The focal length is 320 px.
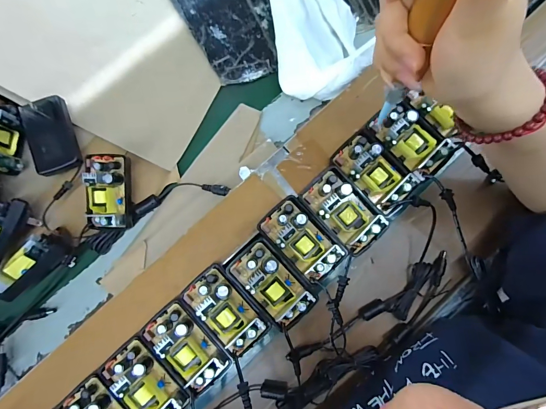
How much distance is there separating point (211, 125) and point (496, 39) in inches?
11.50

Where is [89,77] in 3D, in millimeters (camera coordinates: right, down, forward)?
(-216, -148, 394)

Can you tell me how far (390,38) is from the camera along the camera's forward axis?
0.20 meters

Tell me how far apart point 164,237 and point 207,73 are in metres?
0.20

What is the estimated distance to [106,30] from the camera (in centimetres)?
41.0

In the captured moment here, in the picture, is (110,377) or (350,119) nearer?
(110,377)

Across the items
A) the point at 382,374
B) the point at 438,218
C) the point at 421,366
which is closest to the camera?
the point at 421,366

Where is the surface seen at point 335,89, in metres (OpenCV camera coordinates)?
(0.068, -0.122, 0.351)

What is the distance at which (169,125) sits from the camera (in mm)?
391

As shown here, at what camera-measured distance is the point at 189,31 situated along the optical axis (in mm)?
404

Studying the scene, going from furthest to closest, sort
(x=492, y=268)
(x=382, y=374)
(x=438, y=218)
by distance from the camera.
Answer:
(x=438, y=218)
(x=492, y=268)
(x=382, y=374)

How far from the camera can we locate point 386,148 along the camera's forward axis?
31.6 cm

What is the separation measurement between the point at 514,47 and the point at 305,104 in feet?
0.79

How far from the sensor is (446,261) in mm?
345

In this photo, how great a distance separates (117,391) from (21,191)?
0.849ft

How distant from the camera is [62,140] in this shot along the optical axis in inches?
14.27

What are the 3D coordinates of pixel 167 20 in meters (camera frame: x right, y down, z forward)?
(-0.127, -0.222, 0.410)

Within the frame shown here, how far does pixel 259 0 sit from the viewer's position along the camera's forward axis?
1.331 ft

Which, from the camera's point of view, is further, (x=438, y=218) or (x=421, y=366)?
(x=438, y=218)

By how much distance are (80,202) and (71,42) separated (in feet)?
0.64

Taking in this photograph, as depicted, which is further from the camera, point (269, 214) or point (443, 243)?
point (443, 243)

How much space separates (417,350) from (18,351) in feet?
1.37

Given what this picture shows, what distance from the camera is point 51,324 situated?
342 mm
